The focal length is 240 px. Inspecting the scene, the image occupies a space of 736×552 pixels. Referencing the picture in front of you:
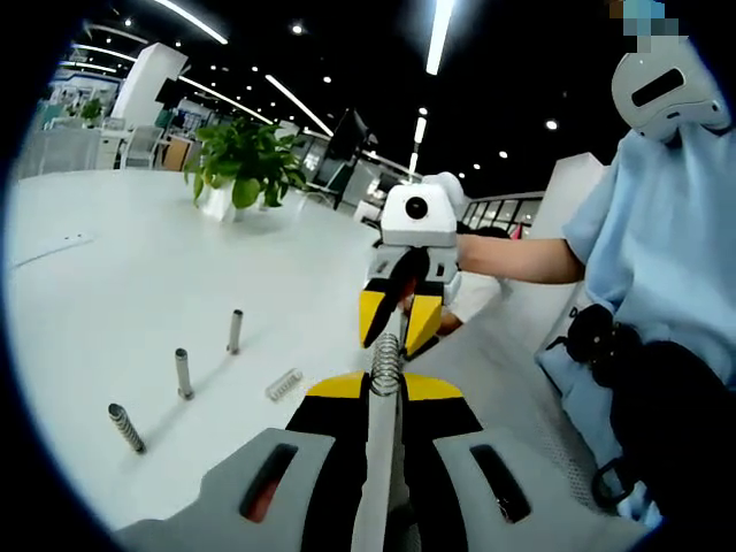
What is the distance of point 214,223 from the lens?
534 millimetres

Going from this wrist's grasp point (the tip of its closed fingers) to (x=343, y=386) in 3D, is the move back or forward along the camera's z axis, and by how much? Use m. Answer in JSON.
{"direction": "back", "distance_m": 0.023}

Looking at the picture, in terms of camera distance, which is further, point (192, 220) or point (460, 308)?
point (460, 308)

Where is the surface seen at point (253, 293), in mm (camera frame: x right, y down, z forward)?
(-206, 42, 368)

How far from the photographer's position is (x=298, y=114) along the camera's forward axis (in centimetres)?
511.3

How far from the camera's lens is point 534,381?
0.668ft

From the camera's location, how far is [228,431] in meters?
0.148

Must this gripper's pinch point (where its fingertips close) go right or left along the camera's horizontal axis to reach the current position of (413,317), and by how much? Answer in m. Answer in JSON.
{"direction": "right", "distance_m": 0.022}

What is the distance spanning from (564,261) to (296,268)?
1.777 ft

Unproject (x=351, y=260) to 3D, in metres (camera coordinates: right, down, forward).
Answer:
(-0.087, -0.028, 0.801)

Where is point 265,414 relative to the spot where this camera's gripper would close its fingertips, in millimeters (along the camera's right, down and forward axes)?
(-113, 83, 72)

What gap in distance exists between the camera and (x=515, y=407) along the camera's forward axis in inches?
7.76

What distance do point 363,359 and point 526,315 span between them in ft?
6.053

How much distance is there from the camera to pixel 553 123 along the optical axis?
2230 mm

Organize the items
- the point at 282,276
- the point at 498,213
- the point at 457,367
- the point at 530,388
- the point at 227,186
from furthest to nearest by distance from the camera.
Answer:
the point at 498,213 > the point at 227,186 > the point at 282,276 > the point at 457,367 > the point at 530,388

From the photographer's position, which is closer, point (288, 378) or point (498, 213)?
point (288, 378)

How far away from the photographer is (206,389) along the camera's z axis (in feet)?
0.567

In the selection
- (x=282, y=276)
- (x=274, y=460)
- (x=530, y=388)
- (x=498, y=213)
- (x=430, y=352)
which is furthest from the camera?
(x=498, y=213)

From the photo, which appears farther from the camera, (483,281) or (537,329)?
(537,329)

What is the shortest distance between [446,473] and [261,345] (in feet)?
0.944

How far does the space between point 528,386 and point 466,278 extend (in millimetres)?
914

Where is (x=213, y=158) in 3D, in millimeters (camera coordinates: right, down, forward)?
(-425, -287, 478)

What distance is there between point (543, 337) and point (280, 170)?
1.901 metres

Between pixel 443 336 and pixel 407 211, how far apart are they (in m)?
0.864

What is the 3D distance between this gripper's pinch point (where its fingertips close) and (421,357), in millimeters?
267

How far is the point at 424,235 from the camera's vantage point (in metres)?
0.239

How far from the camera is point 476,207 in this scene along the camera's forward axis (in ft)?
19.449
